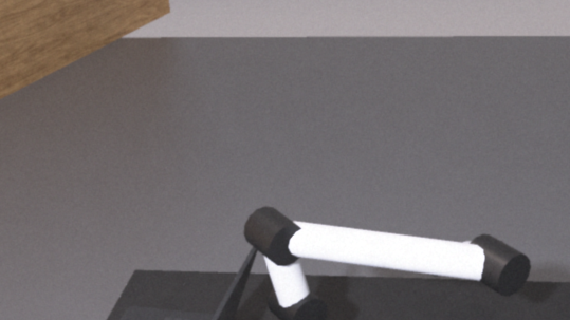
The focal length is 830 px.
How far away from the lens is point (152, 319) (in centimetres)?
159.3

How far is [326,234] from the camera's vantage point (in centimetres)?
122.2

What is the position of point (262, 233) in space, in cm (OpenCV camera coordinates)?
(-3.3, 11.0, 122.5)

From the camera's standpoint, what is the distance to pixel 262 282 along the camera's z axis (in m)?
1.703

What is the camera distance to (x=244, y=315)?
160.5 centimetres

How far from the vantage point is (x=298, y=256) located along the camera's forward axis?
124.2 cm

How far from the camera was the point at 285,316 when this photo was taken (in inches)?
51.27

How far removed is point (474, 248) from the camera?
1.196m

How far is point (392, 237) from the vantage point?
121.6 centimetres

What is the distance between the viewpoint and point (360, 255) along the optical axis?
121.2cm
